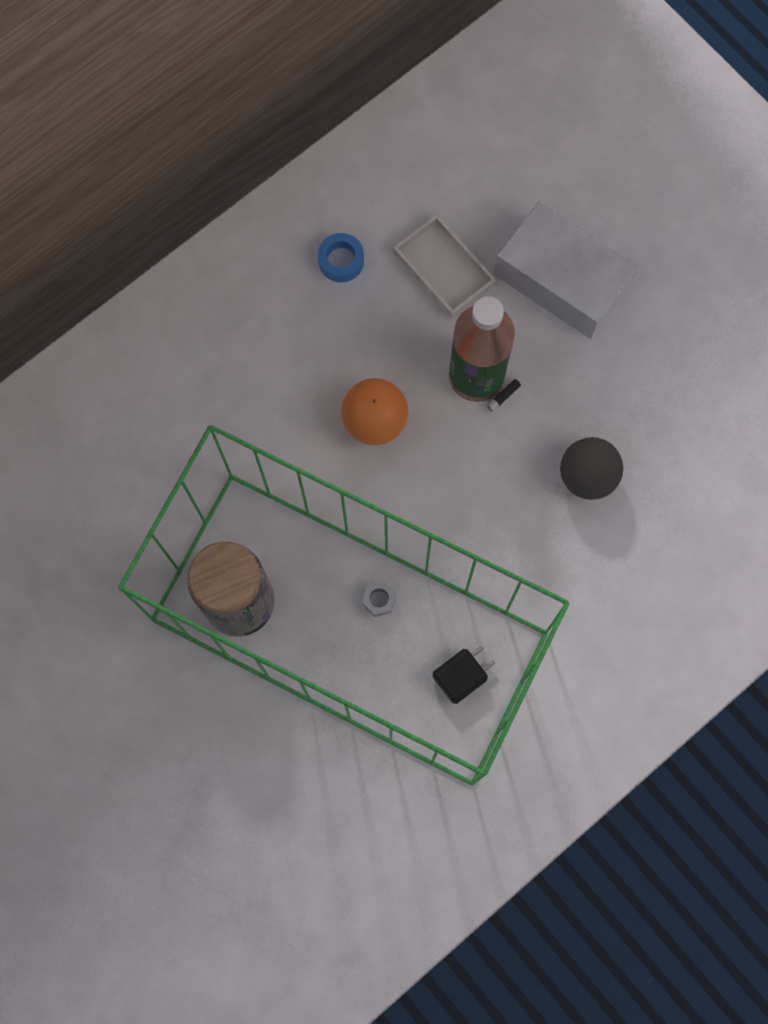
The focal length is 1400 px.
What's the depth to the ball at [591, 468], in metres? Tell me briefly. Looks like 1.45 meters.
depth of the bottle at [481, 350]
Report lengths in metres. Tell me briefly. It's roughly 1.40 meters from the lens.
From where this photo was taken, how far away is the nut at [374, 589], in metres? Tell me briefly. That's 1.47 meters.
